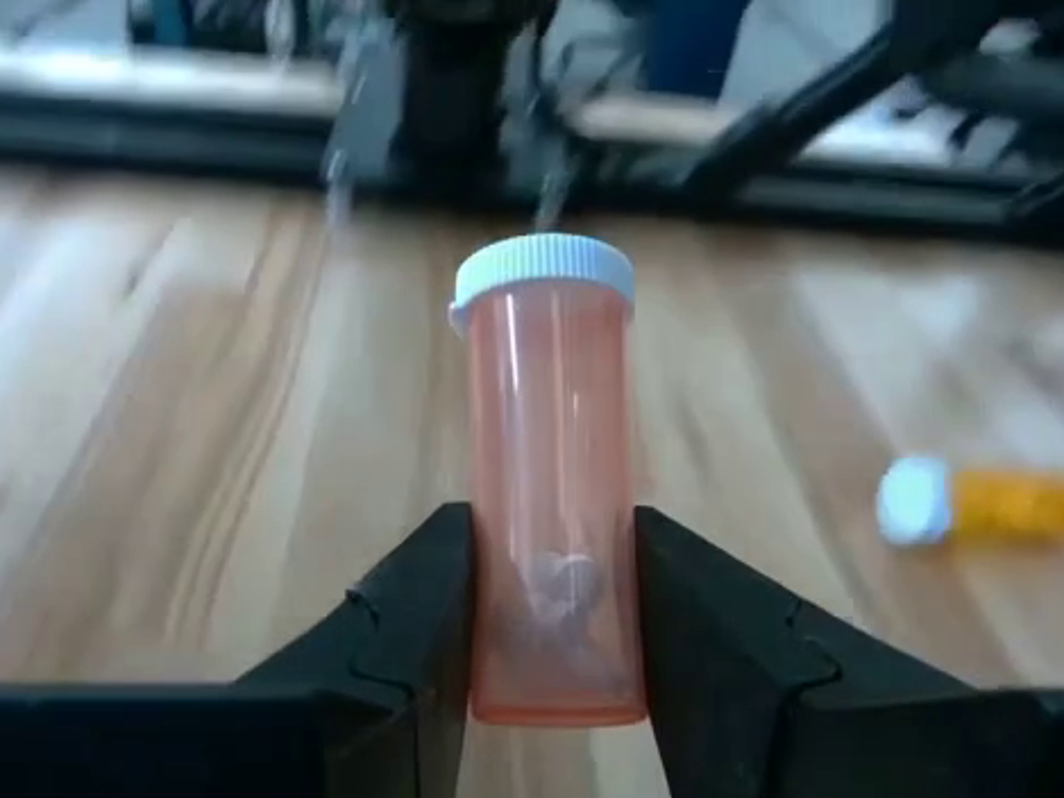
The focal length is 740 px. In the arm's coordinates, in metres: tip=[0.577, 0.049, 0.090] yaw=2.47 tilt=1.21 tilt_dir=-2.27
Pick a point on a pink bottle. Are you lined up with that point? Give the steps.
Pink bottle: pixel (545, 490)
Where the gripper would land if it went straight down: (562, 542)
Offset right in the image ≈ -0.004 m
Offset up in the image ≈ -0.005 m (measured parallel to the ground, though from here the point appears above the landing spot)
Image right, in the arm's axes = (cos(yaw), sin(yaw)) = (cos(2.47), sin(2.47)) = (-0.783, 0.622)
Image up, in the arm's axes = (-sin(yaw), cos(yaw)) = (-0.622, -0.783)
Move = offset right * image right + offset up * image up = -0.004 * (-0.783, 0.622) + (-0.005) * (-0.622, -0.783) = (0.006, 0.001) m
New position = tip + move = (0.577, 0.049) + (0.006, 0.001) = (0.583, 0.050) m
Distance to move = sqrt(0.006^2 + 0.001^2) = 0.006 m
Lined up (within 0.02 m)? 0.006 < 0.02, so yes
